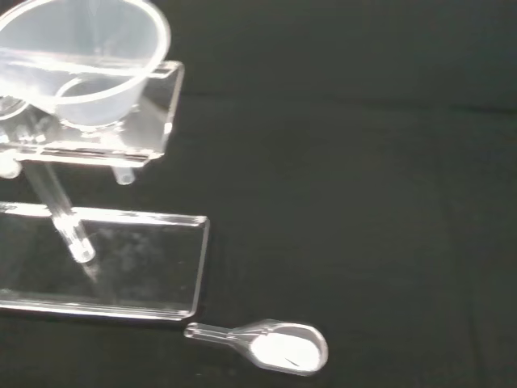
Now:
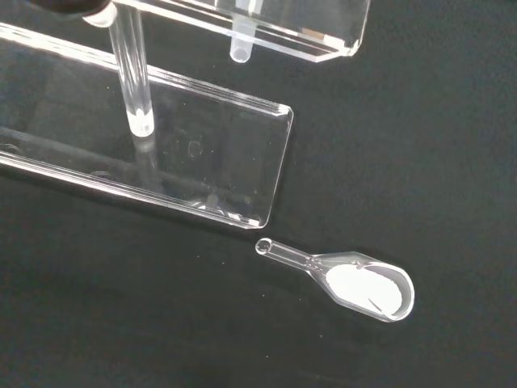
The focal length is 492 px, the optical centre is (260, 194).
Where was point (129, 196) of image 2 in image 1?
[77, 312]
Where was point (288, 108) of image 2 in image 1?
[205, 217]
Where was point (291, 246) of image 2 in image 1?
[217, 328]
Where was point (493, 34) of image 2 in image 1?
[364, 131]
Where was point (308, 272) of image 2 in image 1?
[231, 344]
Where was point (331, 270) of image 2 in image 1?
[251, 339]
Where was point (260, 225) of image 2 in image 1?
[188, 313]
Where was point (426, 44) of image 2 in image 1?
[310, 150]
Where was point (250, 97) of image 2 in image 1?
[171, 215]
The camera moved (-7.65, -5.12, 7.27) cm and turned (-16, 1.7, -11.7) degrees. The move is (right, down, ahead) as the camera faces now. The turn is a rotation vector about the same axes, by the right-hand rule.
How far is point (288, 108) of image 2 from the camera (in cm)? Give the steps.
Match in image 1: (205, 217)
Lens distortion: small
Corrected for the turn = (205, 217) rotated by (16, -1.7, 11.7) degrees = (199, 64)
Disparity in x = 199 - 288 = -89 px
Pixels from centre = 199 - 260 = -61 px
Depth = (focal length * move right - pixels from centre * move ahead) / disparity = (492 * (-7.65) - (-61) * 7.27) / (-89) = (-3763.8 - (-443.47)) / (-89) = -3320.33 / (-89) = 37.3 cm
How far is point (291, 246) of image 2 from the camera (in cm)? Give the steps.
Match in image 1: (217, 328)
Lens distortion: small
Corrected for the turn = (217, 328) rotated by (16, -1.7, 11.7) degrees = (192, 176)
Disparity in x = 192 - 291 = -99 px
Pixels from centre = 192 - 260 = -68 px
Depth = (focal length * move right - pixels from centre * move ahead) / disparity = (492 * (-7.65) - (-68) * 7.27) / (-99) = (-3763.8 - (-494.36)) / (-99) = -3269.44 / (-99) = 33.0 cm
